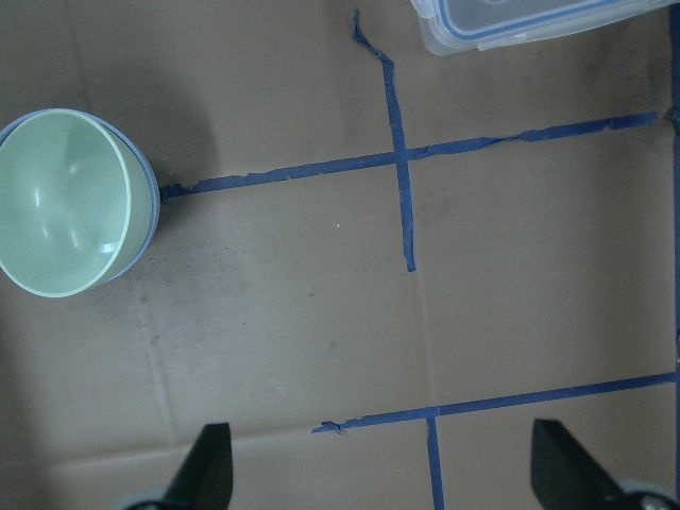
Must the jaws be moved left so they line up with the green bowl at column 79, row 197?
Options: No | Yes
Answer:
Yes
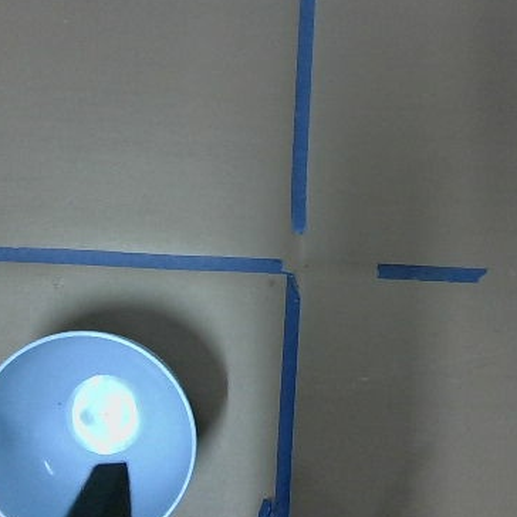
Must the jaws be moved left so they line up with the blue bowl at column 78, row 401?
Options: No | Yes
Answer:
Yes
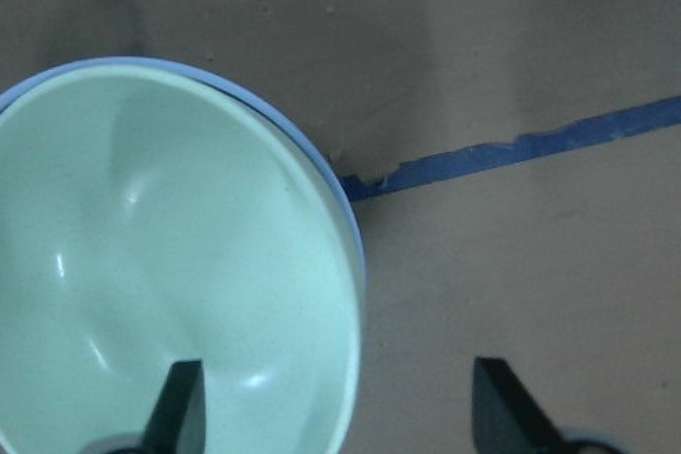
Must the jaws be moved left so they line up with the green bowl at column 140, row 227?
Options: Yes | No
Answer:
Yes
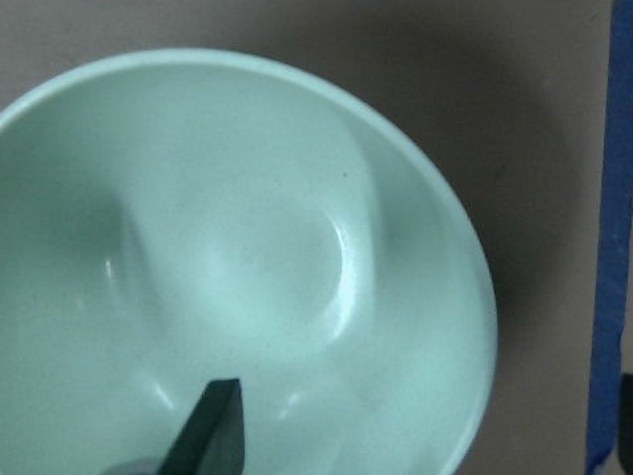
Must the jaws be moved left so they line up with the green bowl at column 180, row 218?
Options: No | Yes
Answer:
Yes
